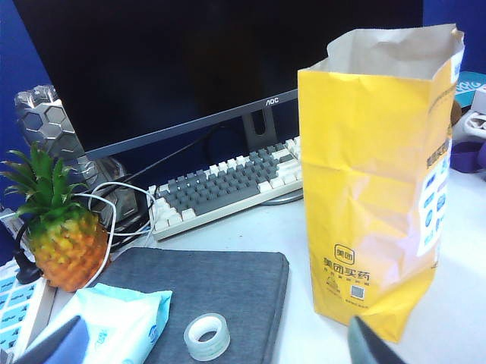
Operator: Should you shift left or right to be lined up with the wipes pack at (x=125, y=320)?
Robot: left
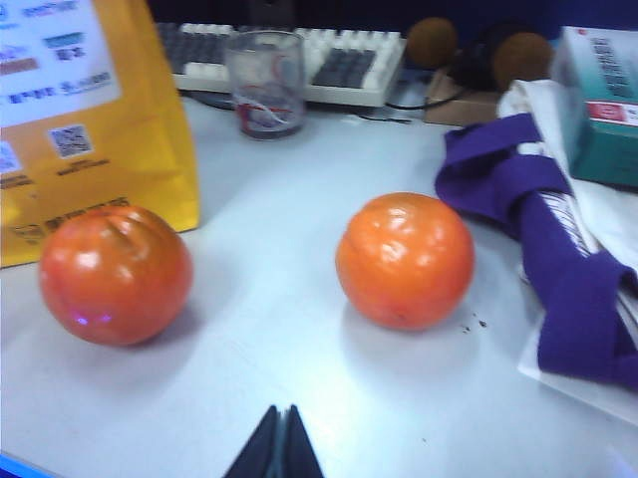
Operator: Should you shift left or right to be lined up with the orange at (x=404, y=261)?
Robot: right
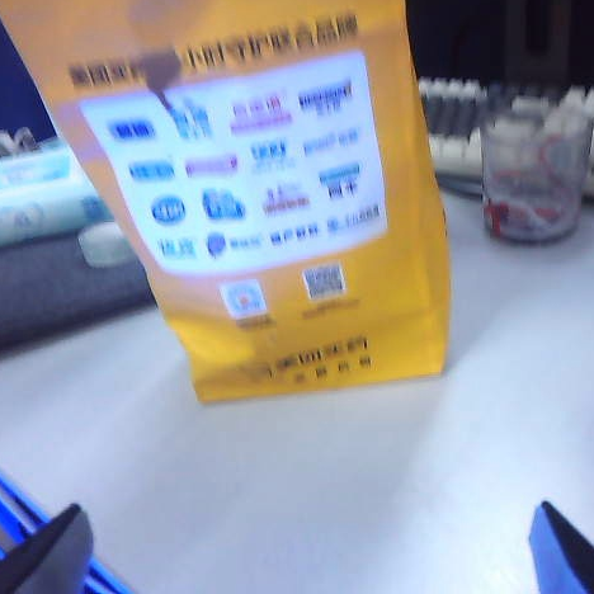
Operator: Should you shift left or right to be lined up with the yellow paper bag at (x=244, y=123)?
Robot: left
